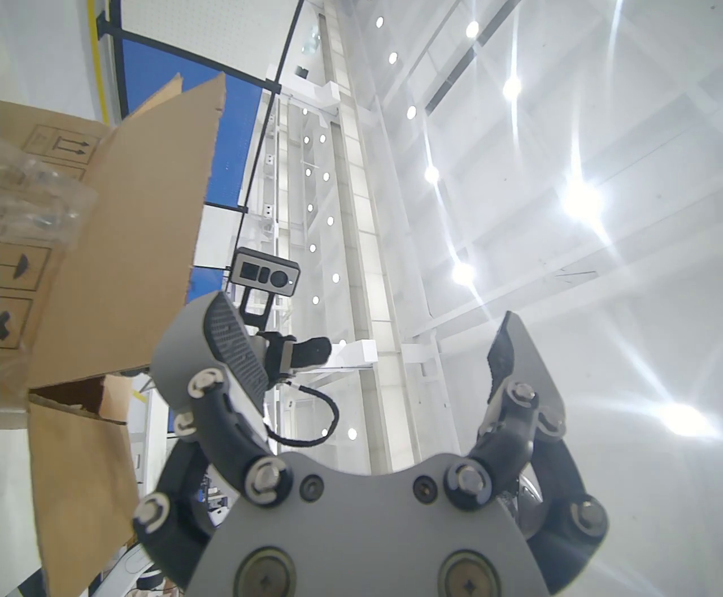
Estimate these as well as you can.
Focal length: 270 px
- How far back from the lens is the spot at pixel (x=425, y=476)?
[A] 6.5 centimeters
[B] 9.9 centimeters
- A
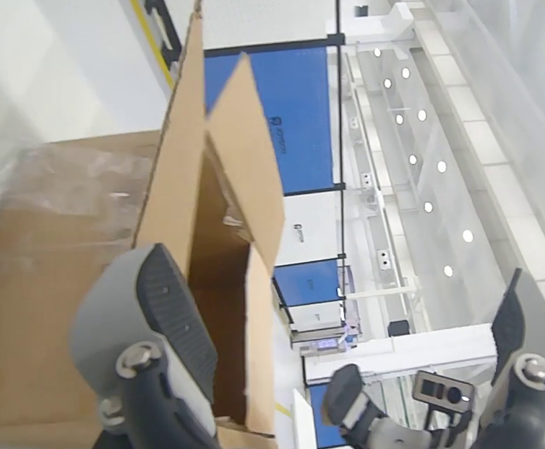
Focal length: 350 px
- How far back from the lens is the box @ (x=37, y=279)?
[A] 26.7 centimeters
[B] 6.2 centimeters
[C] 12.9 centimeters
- A
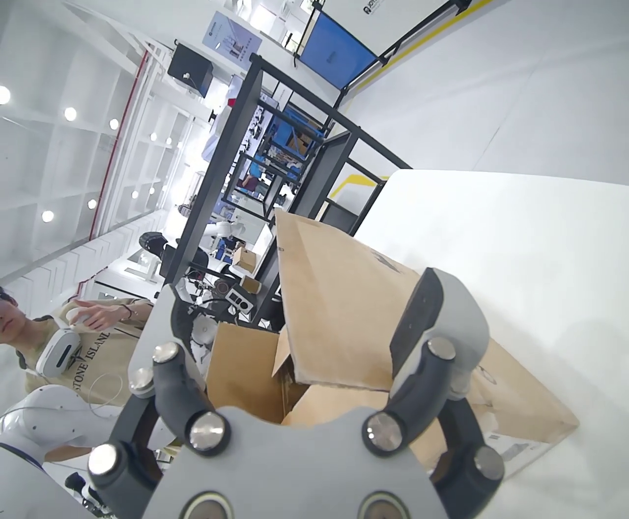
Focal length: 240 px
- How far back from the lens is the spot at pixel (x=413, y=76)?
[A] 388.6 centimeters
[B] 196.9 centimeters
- B
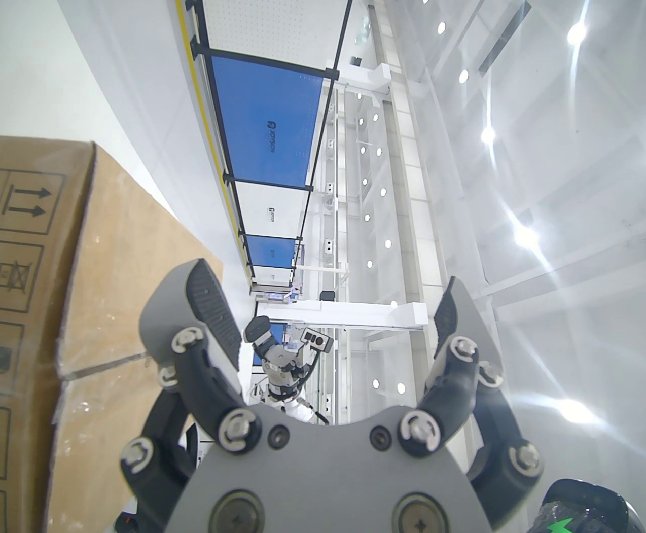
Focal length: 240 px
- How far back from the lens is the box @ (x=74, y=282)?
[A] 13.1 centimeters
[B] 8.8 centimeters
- A
